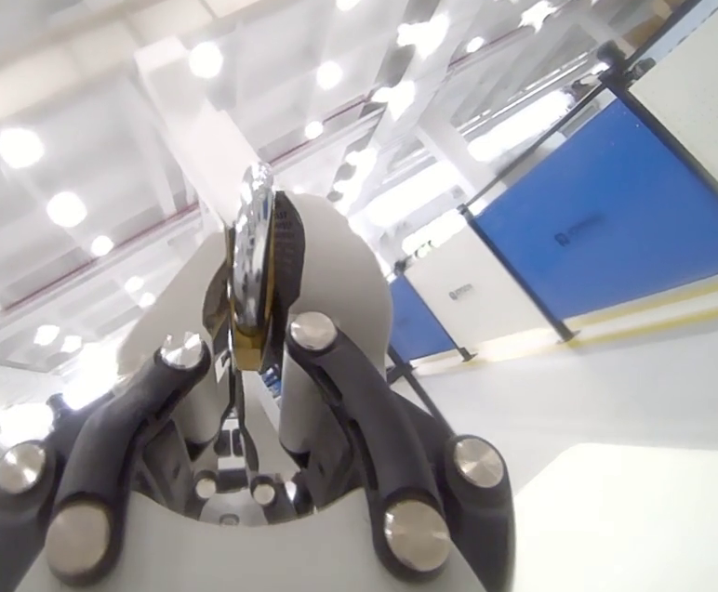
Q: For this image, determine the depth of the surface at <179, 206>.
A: Somewhere near 511.3 cm.
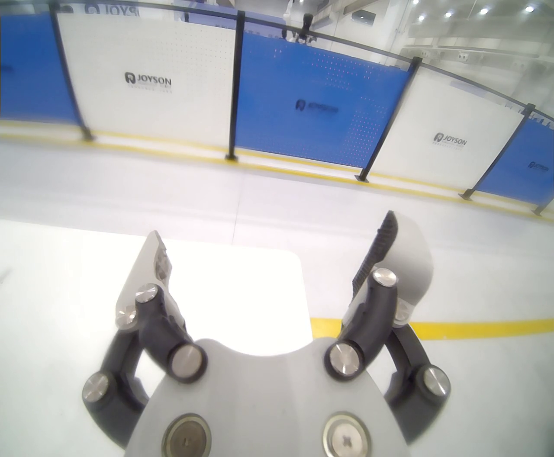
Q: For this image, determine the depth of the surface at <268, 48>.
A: Somewhere near 158.7 cm.
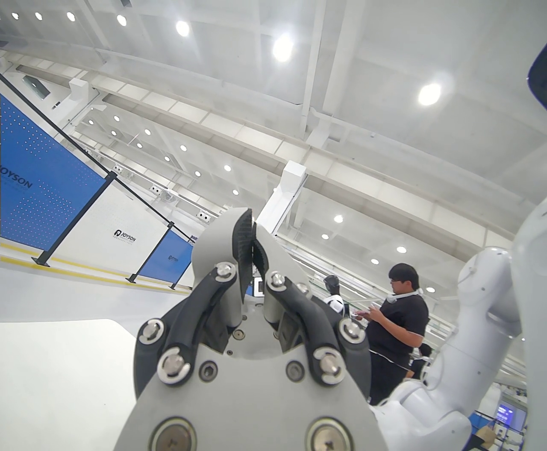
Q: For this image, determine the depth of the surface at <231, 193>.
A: Somewhere near 1002.9 cm.
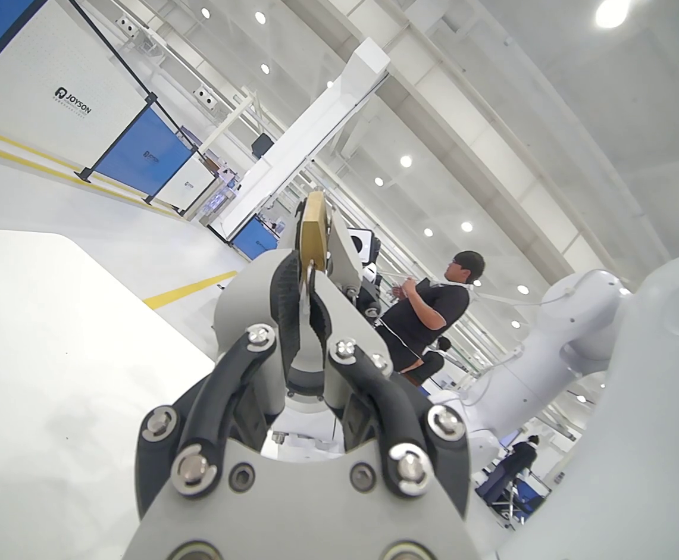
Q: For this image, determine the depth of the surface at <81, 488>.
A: Somewhere near 22.0 cm.
